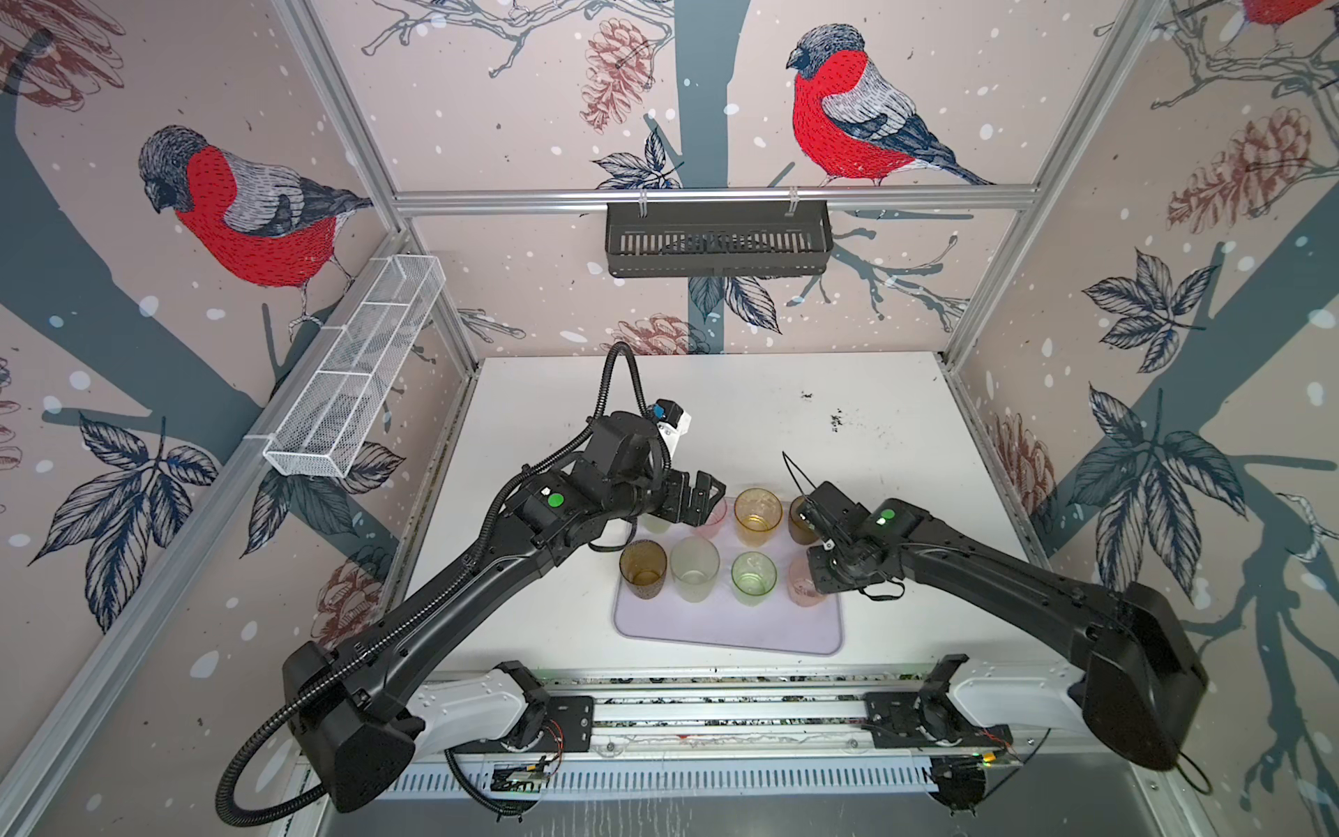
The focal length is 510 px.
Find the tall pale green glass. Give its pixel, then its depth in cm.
(694, 560), 81.6 cm
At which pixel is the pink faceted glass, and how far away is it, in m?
(720, 513), 0.880 m
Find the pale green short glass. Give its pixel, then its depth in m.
(653, 524), 0.939 m
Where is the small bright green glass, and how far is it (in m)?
(754, 574), 0.874 m
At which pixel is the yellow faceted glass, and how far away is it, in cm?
(755, 514), 94.1 cm
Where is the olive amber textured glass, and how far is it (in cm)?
(644, 566), 85.4 cm
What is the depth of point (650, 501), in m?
0.608
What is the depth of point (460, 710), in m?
0.529
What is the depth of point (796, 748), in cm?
73.0
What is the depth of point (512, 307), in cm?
115.2
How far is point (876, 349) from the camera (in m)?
1.253
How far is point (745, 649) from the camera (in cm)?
81.0
